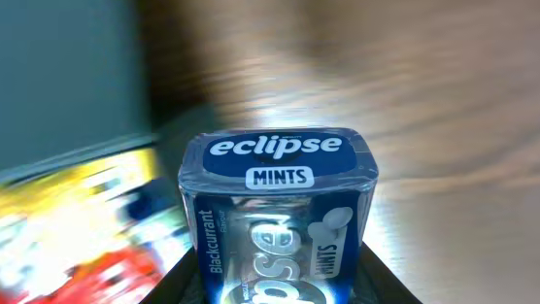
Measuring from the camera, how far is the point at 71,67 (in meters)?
0.149

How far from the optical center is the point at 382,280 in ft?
0.222

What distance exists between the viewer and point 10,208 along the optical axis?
0.633ft

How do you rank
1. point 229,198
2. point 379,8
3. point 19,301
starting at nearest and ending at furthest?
point 229,198 → point 379,8 → point 19,301

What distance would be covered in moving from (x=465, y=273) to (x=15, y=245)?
0.299 meters

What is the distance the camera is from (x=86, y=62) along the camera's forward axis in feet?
0.483

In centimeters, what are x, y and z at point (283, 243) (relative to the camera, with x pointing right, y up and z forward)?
(0.3, -1.9, 6.7)

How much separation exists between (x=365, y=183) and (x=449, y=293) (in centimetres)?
21.8

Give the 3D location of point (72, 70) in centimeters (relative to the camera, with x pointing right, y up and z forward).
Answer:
(-9.4, 3.9, 14.9)

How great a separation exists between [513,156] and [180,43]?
0.208 meters

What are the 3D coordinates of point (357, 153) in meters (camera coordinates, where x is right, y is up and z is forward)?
(0.019, 0.000, 0.069)

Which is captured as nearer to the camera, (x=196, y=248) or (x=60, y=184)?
(x=196, y=248)

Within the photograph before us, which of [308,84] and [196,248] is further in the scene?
[308,84]

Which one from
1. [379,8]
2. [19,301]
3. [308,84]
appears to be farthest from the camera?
[19,301]

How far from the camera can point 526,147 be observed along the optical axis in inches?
7.02

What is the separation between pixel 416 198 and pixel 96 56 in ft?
0.649

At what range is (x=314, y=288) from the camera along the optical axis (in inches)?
2.93

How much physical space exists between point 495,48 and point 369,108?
0.070m

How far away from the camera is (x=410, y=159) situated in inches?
7.56

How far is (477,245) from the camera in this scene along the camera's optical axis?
0.678ft

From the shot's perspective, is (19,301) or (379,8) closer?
(379,8)

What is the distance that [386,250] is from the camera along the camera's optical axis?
0.720 feet

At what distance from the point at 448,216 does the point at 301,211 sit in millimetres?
179
